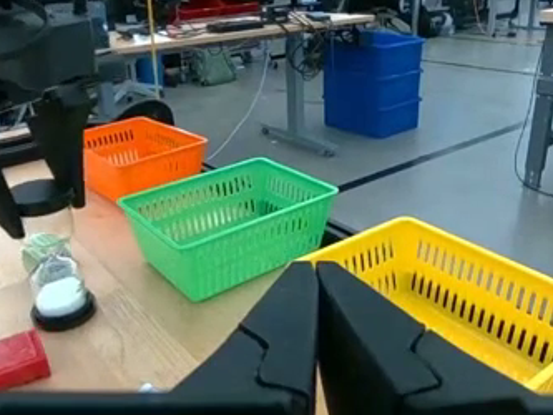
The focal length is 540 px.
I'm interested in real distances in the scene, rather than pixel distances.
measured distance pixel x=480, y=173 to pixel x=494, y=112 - 1.06 meters
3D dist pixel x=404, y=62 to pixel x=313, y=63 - 0.53 meters
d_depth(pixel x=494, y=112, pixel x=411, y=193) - 1.04 meters
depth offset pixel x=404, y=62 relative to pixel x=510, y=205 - 0.77 meters
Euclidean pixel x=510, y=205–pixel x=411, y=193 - 0.41 meters
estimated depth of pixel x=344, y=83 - 3.19 meters
